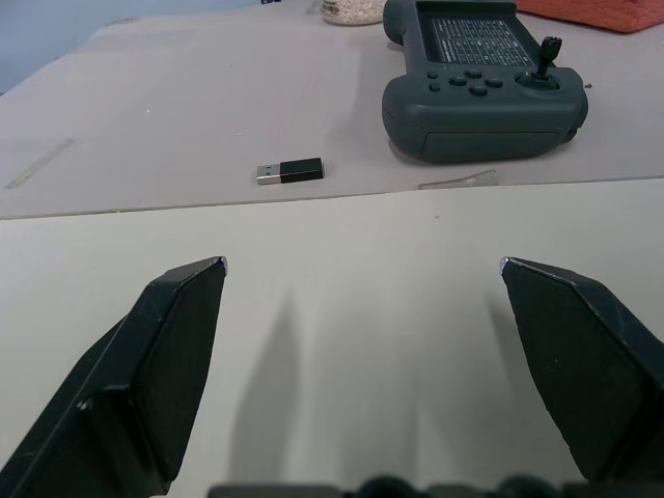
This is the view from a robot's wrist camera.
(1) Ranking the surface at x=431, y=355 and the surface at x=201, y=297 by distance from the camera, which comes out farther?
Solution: the surface at x=431, y=355
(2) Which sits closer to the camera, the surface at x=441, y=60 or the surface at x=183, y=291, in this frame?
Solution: the surface at x=183, y=291
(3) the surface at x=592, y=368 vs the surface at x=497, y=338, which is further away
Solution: the surface at x=497, y=338
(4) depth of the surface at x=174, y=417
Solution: 2.7 inches
